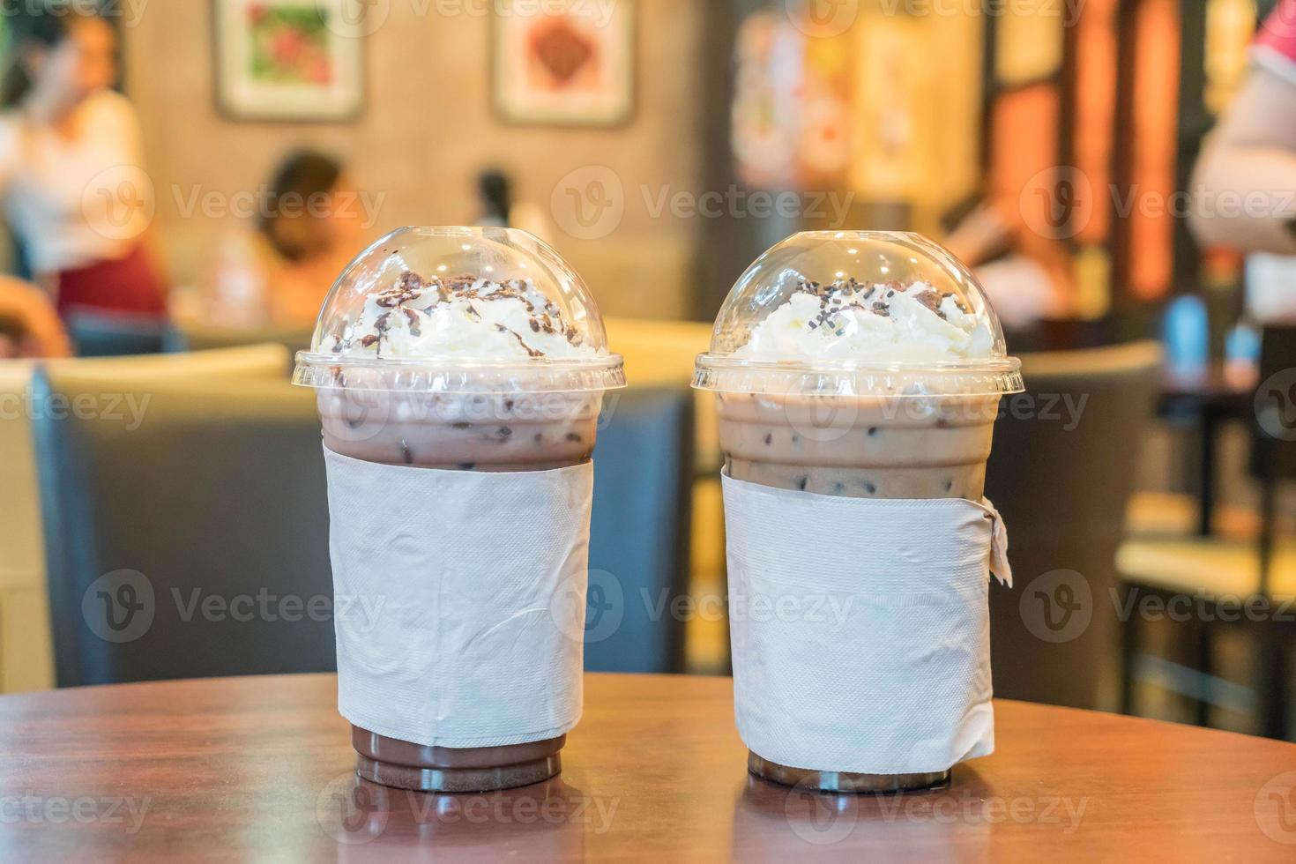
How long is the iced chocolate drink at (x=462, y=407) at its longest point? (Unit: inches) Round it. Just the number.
7
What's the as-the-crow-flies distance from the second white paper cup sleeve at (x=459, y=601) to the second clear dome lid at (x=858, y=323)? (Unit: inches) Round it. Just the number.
6
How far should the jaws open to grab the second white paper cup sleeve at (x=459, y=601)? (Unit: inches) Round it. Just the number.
3
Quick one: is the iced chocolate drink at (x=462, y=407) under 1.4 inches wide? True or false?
false
